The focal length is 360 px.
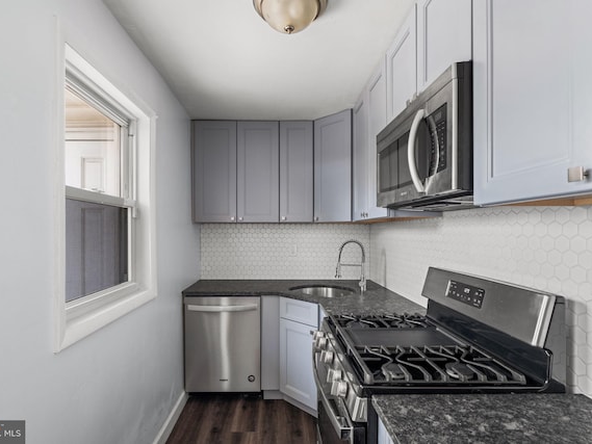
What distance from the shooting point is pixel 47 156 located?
3.68 ft

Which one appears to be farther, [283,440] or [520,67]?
[283,440]

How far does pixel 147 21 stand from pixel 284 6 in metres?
0.68

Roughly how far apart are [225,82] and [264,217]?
1232mm

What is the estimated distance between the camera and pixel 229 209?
3164 millimetres

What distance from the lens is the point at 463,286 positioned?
5.17 feet

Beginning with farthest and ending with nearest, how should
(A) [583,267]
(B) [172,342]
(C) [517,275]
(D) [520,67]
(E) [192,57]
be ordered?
1. (B) [172,342]
2. (E) [192,57]
3. (C) [517,275]
4. (A) [583,267]
5. (D) [520,67]

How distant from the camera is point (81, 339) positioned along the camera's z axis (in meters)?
1.30

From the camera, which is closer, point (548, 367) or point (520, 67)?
point (520, 67)

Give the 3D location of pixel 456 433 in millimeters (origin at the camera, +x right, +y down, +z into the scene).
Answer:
(383, 505, 862)

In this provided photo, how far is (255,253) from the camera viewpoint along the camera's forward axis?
11.1 feet

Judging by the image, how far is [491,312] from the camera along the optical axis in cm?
134

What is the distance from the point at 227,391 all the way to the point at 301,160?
80.2 inches

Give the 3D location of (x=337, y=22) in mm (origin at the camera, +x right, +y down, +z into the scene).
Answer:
(195, -941, 1683)

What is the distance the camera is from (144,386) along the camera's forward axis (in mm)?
1967

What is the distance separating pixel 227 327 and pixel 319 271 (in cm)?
104

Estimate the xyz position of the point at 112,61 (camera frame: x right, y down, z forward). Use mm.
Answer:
(-835, -730, 1598)

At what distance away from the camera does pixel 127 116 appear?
199cm

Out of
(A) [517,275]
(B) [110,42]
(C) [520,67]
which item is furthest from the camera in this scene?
(B) [110,42]

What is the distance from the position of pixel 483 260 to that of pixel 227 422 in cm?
207

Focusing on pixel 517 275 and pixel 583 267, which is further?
pixel 517 275

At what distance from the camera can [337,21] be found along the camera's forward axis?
66.0 inches

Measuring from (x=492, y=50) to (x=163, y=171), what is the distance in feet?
6.51
